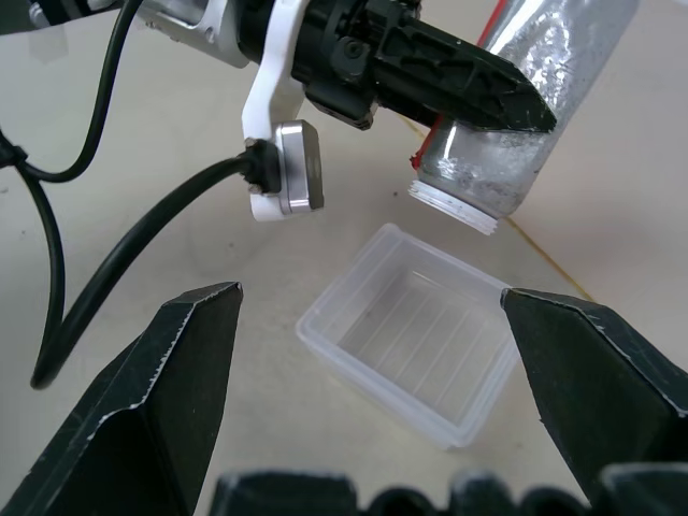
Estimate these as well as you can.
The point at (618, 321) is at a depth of 7.2 cm.
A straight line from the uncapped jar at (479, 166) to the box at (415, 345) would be 13.8 cm long.
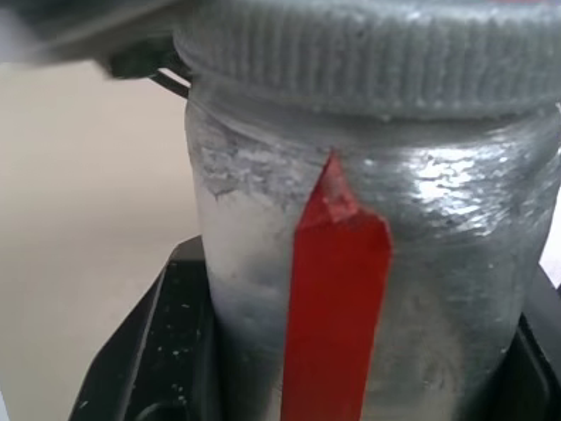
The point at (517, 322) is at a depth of 6.7 cm.
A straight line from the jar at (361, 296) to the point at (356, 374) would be 1.0 cm long.
